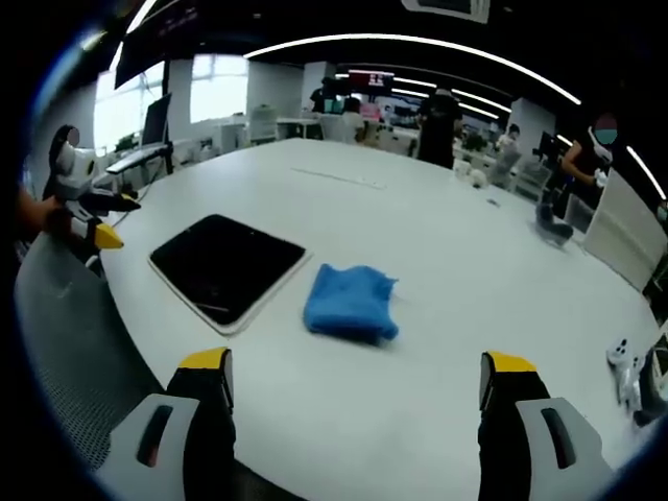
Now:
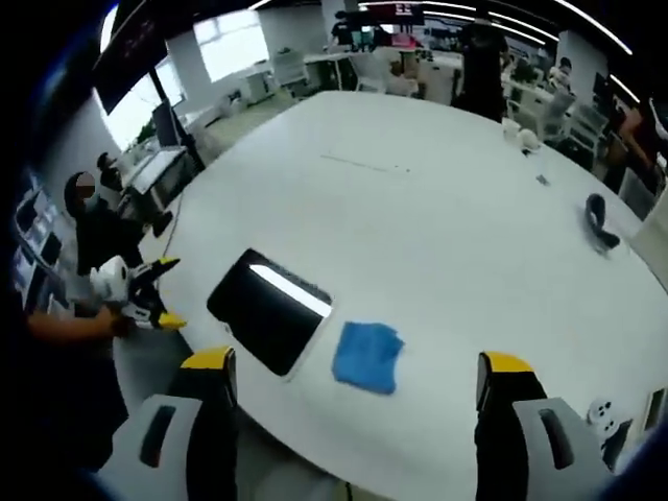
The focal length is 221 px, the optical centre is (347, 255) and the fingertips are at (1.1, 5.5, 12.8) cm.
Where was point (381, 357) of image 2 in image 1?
[371, 297]
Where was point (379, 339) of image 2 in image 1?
[365, 278]
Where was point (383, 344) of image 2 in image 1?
[371, 284]
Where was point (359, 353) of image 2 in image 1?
[341, 294]
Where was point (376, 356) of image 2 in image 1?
[364, 296]
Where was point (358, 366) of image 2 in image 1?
[341, 307]
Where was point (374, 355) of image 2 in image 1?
[361, 295]
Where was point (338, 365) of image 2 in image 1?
[313, 309]
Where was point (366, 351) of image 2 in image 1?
[350, 291]
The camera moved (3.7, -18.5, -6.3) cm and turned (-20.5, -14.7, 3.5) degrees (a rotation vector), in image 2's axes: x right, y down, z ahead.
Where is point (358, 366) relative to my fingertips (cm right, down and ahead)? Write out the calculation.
In image 1: (341, 307)
Lens distortion: too large to triangulate
Estimated depth ≈ 27.2 cm
Right of the camera ≈ 1.5 cm
Down from the camera ≈ 15.2 cm
From the fingertips = (right, down, depth) − fingertips = (1.5, 15.2, 27.2) − (1.1, 5.5, 12.8) = (0.4, 9.7, 14.4) cm
Between the fingers? no
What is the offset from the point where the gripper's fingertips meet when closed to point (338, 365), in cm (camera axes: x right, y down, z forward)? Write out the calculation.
In image 1: (313, 309)
Lens distortion: too large to triangulate
Estimated depth ≈ 28.2 cm
Right of the camera ≈ -1.2 cm
Down from the camera ≈ 15.6 cm
From the fingertips = (right, down, depth) − fingertips = (-1.2, 15.6, 28.2) − (1.1, 5.5, 12.8) = (-2.3, 10.1, 15.4) cm
Between the fingers? no
